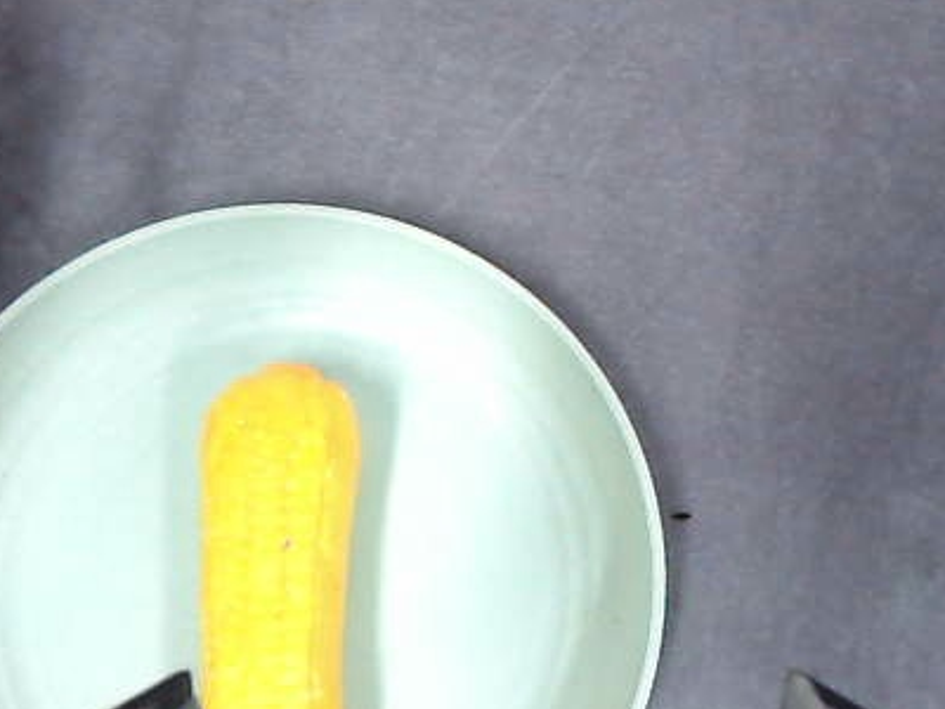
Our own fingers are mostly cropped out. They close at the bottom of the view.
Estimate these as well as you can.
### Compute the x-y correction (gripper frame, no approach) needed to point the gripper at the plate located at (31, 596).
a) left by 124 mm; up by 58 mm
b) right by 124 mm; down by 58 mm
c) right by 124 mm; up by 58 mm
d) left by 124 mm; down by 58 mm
d

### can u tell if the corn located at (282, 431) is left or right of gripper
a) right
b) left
b

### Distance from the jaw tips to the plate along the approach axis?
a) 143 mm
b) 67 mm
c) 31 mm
a

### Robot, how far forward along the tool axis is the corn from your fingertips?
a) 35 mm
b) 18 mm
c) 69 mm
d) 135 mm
d

